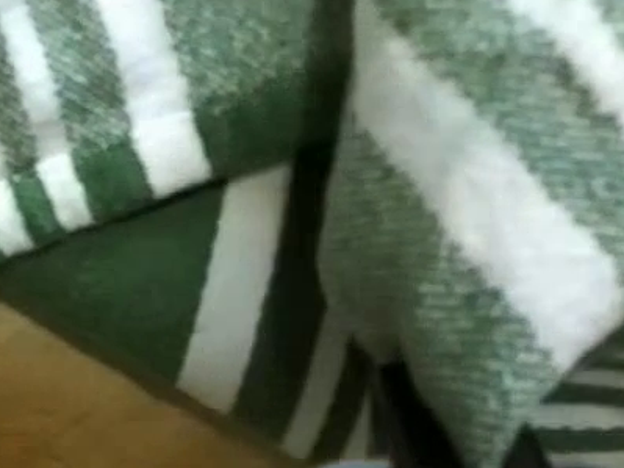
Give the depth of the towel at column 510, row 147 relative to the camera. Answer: Looks like 148 millimetres.
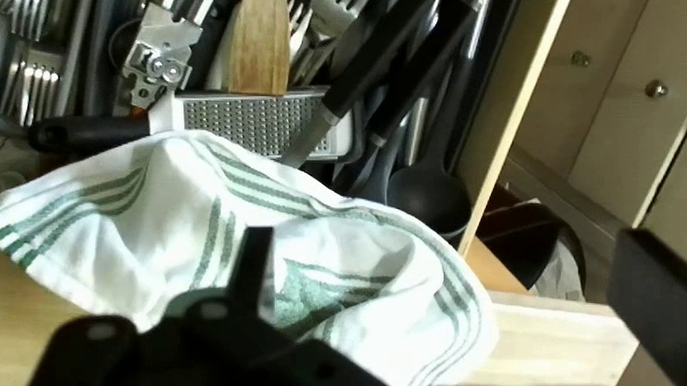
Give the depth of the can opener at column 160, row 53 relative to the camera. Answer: Looks like 496 millimetres.
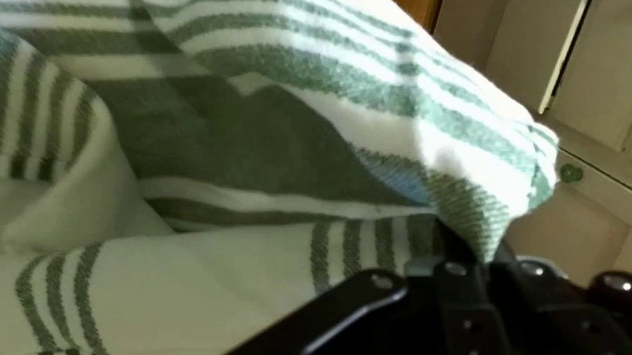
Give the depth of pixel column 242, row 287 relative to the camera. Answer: Looks like 162 millimetres.
